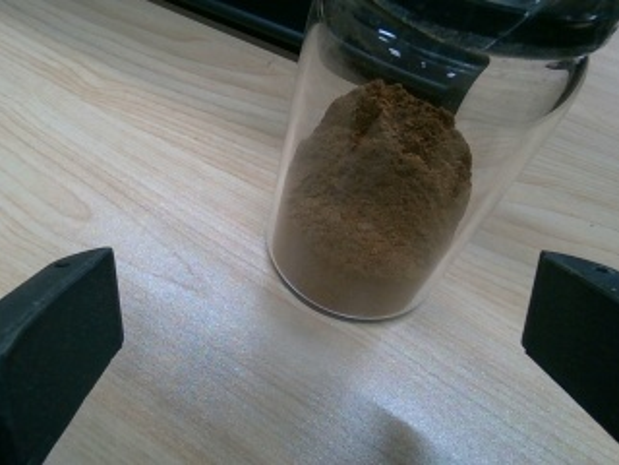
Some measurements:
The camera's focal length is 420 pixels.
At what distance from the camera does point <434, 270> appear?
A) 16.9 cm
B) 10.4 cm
A
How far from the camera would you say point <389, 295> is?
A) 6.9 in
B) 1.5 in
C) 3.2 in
A
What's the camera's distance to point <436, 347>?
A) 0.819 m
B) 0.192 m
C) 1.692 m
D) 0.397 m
B
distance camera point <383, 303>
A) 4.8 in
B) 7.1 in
B
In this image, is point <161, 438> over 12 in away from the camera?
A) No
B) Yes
A
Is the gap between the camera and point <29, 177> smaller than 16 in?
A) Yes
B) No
A
